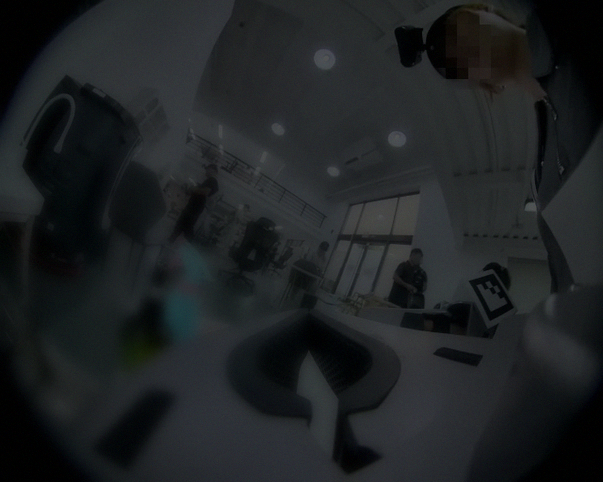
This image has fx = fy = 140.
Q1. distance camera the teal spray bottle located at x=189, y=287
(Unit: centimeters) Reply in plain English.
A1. 18 cm, roughly.

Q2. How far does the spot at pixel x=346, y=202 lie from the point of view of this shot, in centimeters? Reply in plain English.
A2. Roughly 679 cm.

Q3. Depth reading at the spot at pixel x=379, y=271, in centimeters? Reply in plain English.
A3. 415 cm, roughly.

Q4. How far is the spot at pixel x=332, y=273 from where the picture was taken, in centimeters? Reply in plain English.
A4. The spot at pixel x=332, y=273 sits about 570 cm away.

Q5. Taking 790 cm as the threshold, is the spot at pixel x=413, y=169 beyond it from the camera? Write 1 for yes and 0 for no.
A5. 0

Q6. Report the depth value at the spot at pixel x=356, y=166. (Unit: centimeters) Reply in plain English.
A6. I'd estimate 494 cm.

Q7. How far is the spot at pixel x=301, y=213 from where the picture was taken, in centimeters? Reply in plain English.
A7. 671 cm or so.

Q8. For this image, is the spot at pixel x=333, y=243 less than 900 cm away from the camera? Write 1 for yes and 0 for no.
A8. 1

